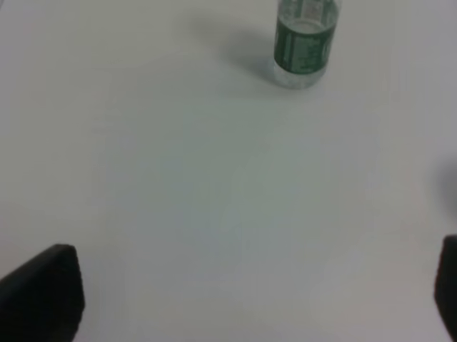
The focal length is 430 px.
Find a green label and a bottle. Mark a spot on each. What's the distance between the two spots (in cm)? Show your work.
Green label: at (302, 53), depth: about 35.9 cm
Bottle: at (307, 21), depth: about 34.0 cm
Offset in the image plane: about 1.9 cm
Depth offset = 35.9 - 34.0 = 1.9 cm
Distance = sqrt(offset in the image plane^2 + depth offset^2) = sqrt(1.9^2 + 1.9^2) = 2.7 cm
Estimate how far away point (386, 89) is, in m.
0.409
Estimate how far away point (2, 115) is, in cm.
38.5
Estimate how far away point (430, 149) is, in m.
0.374
